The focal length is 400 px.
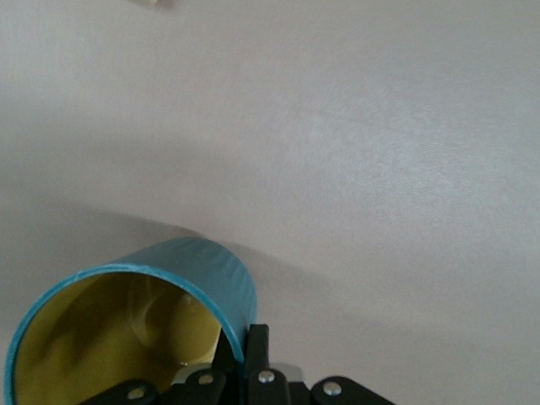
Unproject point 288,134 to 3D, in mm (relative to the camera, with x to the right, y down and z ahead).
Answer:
(11, -41, 237)

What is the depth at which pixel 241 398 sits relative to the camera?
0.430 feet

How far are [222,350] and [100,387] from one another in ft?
0.26

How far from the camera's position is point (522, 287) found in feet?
0.87

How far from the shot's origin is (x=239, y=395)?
0.13 metres

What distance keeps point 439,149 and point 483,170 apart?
0.03 m

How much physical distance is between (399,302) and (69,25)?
10.15 inches

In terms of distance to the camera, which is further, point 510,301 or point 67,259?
point 510,301

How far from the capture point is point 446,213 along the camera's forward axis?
0.25 meters

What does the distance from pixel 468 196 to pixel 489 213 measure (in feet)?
0.06

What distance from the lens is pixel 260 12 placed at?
0.741 ft

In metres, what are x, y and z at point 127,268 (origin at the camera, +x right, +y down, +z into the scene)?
(-0.048, 0.022, 0.134)

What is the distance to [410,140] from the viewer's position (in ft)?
0.80

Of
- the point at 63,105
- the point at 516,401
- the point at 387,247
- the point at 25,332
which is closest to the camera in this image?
the point at 25,332

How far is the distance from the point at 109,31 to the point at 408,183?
0.20 meters

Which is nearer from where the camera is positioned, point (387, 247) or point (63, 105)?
point (63, 105)

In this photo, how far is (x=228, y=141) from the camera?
9.22 inches

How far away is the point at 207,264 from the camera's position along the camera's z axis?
0.590 ft

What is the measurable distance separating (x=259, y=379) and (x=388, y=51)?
0.654 feet

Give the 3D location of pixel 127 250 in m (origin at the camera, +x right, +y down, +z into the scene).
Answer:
(-0.085, 0.029, 0.238)

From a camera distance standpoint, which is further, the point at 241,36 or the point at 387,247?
the point at 387,247

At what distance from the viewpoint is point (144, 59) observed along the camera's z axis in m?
0.22

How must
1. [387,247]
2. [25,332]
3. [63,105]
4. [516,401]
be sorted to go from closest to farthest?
[25,332], [63,105], [387,247], [516,401]
